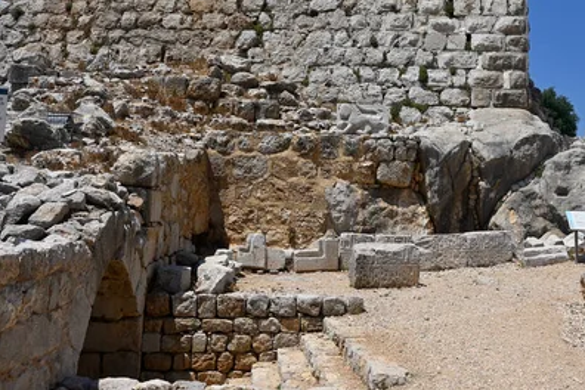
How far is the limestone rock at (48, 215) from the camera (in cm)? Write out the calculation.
Edge pixels: (28, 224), (68, 204)
Actual size ≈ 34.1 cm
Size in the image = √((68 - 28)² + (224 - 204)²) = 45 px
Focal length ≈ 780 px
Depth = focal length × actual size / size in the image = 780 × 34.1 / 45 = 591.1 cm
